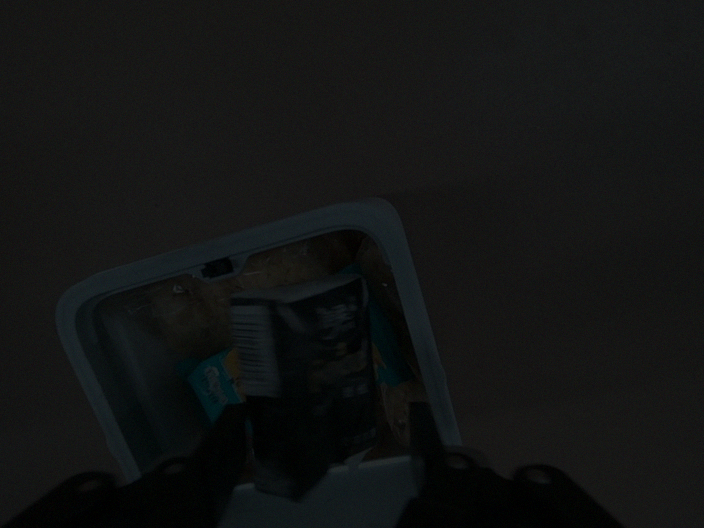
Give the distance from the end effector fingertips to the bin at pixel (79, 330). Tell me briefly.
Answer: About 4.3in from the bin at pixel (79, 330).
